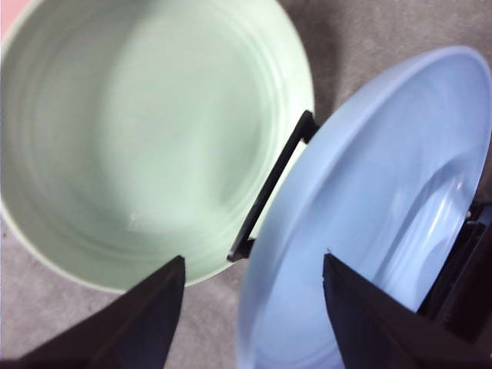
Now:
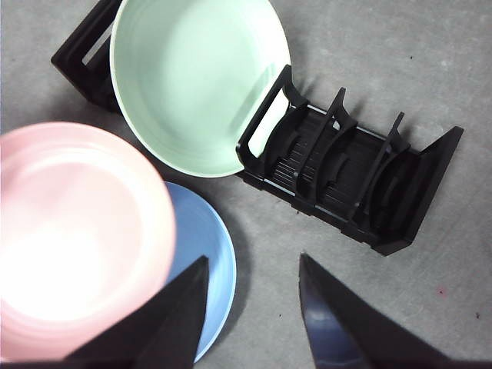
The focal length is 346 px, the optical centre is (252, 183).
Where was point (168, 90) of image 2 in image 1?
[118, 171]
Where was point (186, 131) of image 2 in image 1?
[156, 220]
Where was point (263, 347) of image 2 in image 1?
out of view
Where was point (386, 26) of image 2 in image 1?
out of view
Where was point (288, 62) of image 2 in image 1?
[308, 95]
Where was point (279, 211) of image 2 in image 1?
hidden
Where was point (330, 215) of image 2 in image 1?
hidden
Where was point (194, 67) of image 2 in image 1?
[157, 124]
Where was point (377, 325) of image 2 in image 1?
on the gripper
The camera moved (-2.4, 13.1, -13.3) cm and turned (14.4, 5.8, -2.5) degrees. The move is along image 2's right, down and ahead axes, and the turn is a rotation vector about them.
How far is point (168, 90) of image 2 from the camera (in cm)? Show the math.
In image 1: (118, 171)
Lens distortion: small
Without the rotation = (118, 171) rotated by (-14.4, -5.8, 2.5) degrees = (71, 254)
Shift in y = 254 - 90 = 164 px
Pixels from centre = 254 - 183 = 71 px
Depth = (focal length * move down - pixels from centre * move ahead) / shift = (346 * 13.1 - 71 * (-13.3)) / 164 = (4532.6 - (-944.3)) / 164 = 5476.9 / 164 = 33.4 cm
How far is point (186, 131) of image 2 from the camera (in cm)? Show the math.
In image 1: (156, 220)
Lens distortion: small
Without the rotation = (156, 220) rotated by (-14.4, -5.8, 2.5) degrees = (106, 310)
Shift in y = 310 - 131 = 179 px
Pixels from centre = 310 - 183 = 127 px
Depth = (focal length * move down - pixels from centre * move ahead) / shift = (346 * 13.1 - 127 * (-13.3)) / 179 = (4532.6 - (-1689.1)) / 179 = 6221.7 / 179 = 34.8 cm
